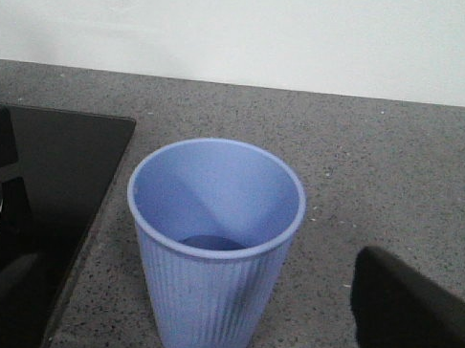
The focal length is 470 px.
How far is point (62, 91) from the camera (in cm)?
49.4
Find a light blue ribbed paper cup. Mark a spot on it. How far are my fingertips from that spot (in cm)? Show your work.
Where the fingertips would meet: at (206, 284), depth ≈ 11.7 cm
Light blue ribbed paper cup: at (205, 196), depth ≈ 26.6 cm
Ahead = object depth − fingertip depth = 26.6 − 11.7 = 14.9 cm
Right of the fingertips ≈ 0.0 cm
Down from the fingertips ≈ -1.0 cm
Straight-line distance = √(ahead² + right² + down²) = √(14.9² + 0.0² + (-1.0)²) = 14.9 cm
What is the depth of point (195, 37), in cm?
51.8
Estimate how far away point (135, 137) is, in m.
0.44
